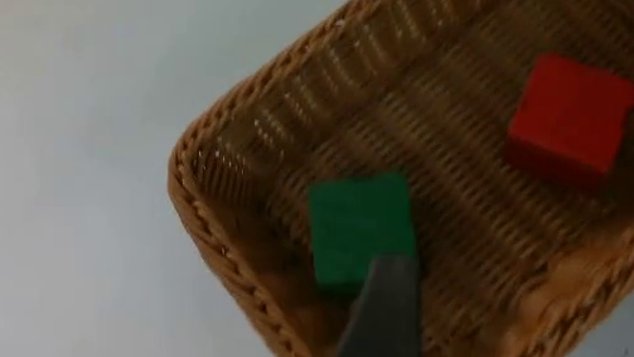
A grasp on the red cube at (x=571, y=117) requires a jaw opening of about 2.0in.
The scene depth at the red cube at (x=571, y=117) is 14.5in.
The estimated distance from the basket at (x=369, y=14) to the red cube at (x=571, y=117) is 4.5in.
